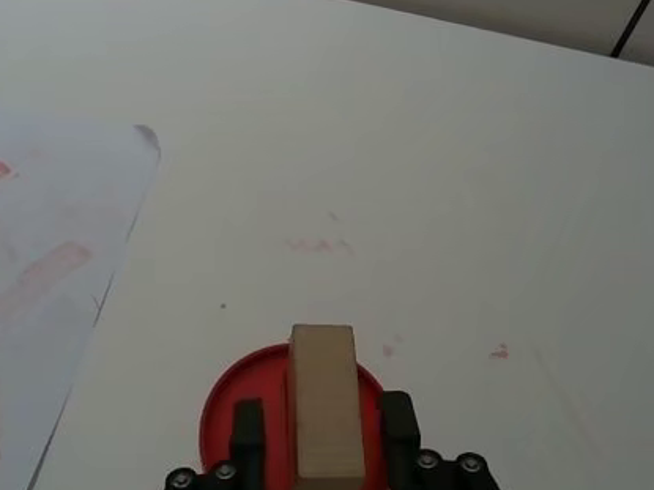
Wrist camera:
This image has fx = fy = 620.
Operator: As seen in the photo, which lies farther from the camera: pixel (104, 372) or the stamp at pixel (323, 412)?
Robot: pixel (104, 372)
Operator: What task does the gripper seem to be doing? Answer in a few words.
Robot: Probably inking a wooden stamp
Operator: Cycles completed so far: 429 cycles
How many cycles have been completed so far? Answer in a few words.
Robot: 429 cycles
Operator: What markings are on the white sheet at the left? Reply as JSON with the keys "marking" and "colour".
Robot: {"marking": "smudges", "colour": "pale red"}
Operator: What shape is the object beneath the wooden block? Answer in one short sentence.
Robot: It looks round, like a shallow disc.
